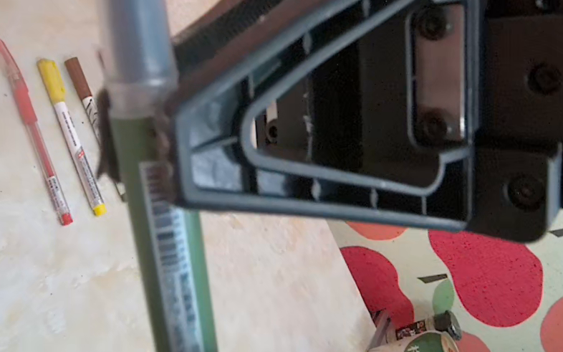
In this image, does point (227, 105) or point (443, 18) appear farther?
point (443, 18)

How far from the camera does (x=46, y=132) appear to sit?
39.2 centimetres

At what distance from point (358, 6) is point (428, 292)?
0.798 metres

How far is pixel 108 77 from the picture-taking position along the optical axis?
0.067 m

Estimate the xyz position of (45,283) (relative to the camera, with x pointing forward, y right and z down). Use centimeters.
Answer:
(34.8, -17.3, 7.2)

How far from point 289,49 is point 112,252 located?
1.203 ft

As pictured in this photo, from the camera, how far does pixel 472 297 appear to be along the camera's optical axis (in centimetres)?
80.8

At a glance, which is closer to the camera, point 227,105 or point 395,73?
point 227,105

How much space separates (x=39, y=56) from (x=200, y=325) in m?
0.413

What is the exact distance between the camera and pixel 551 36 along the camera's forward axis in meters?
0.112

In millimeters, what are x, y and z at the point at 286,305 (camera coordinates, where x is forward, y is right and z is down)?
(611, 2, 143)

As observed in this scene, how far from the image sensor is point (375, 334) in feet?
2.590

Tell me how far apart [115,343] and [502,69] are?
0.353 metres

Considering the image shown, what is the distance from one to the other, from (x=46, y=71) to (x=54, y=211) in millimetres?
120

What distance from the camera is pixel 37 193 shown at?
0.367 metres

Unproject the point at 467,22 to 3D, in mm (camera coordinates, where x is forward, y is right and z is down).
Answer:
(106, 40, -32)

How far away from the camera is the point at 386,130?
0.114 metres

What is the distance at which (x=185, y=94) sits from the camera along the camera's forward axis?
0.069m

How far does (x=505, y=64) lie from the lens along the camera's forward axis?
4.63 inches

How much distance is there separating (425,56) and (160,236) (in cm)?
7.1
